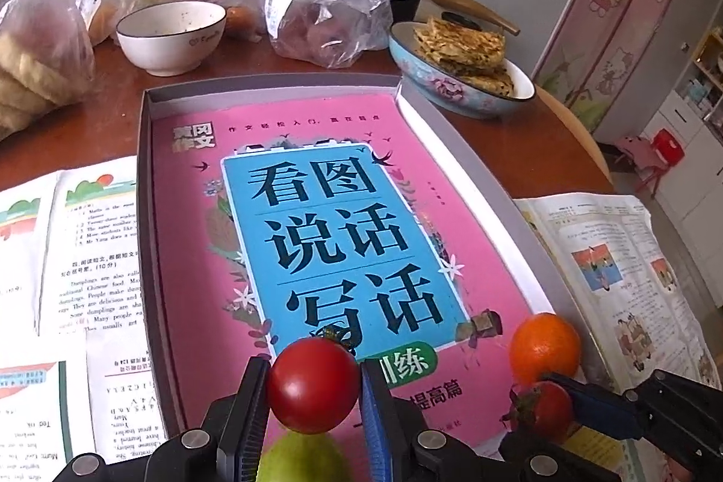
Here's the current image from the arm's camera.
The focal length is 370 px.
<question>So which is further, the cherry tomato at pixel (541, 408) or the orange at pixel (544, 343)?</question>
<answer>That's the orange.</answer>
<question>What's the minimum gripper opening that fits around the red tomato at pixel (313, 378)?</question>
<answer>Probably around 30 millimeters.</answer>
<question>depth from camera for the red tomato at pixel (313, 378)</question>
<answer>104 millimeters or so.</answer>
